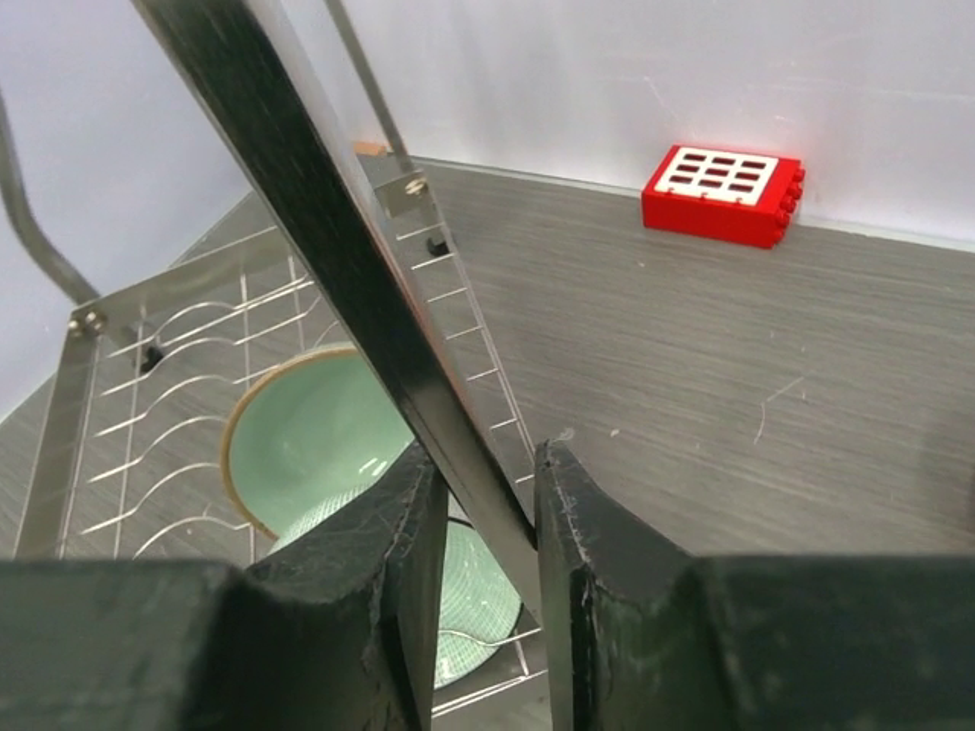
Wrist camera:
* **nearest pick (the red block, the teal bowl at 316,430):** the teal bowl
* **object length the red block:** 103mm
